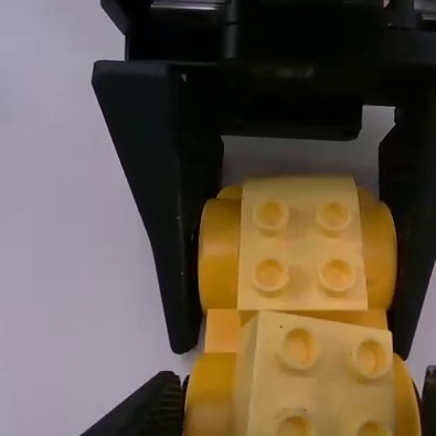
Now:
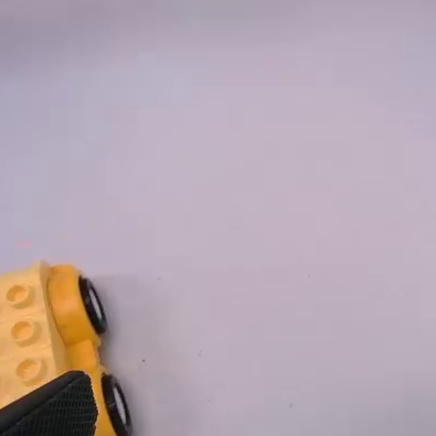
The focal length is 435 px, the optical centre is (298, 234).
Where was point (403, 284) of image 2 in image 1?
out of view
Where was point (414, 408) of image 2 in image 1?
out of view
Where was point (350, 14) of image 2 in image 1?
out of view
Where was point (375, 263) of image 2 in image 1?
out of view
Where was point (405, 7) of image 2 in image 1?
out of view
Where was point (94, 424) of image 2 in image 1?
on the gripper
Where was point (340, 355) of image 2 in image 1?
out of view
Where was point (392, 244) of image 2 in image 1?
out of view
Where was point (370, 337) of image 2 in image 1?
out of view
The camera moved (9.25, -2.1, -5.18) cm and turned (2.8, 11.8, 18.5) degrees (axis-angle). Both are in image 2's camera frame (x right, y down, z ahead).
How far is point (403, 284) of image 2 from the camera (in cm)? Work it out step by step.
In image 1: out of view, so can't triangulate
Depth ~ 23.2 cm
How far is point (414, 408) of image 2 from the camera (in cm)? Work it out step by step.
In image 1: out of view, so can't triangulate
Depth ~ 19.7 cm
